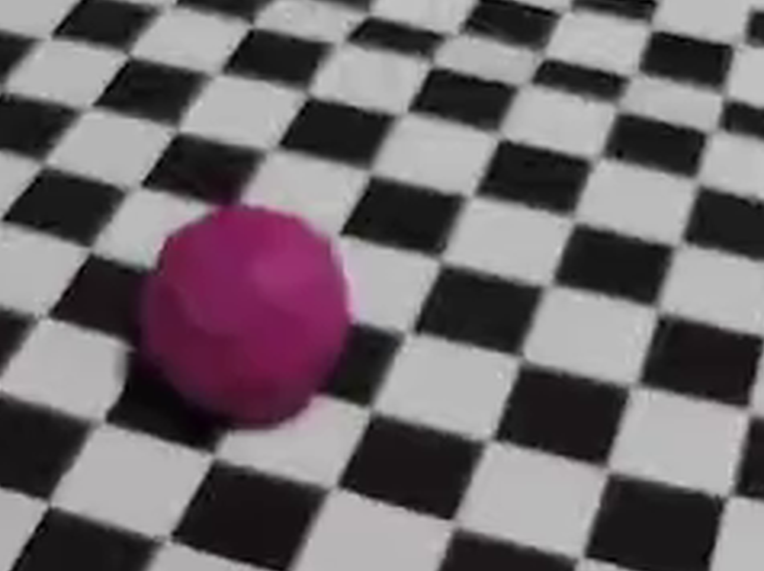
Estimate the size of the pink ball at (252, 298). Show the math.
True size ≈ 3.4 cm
Endpoints: (192, 408), (298, 217)
Size in the image = √((298 − 192)² + (408 − 217)²) = 218 px
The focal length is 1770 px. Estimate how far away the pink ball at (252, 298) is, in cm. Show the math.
Distance from the camera = focal length × true size / size in the image = 1770 × 3.4 / 218 = 27.6 cm
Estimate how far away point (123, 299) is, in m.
0.306
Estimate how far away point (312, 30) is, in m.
0.373
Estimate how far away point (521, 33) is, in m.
0.386
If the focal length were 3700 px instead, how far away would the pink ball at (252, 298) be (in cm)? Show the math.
Distance from the camera = focal length × true size / size in the image = 3700 × 3.4 / 218 = 57.7 cm
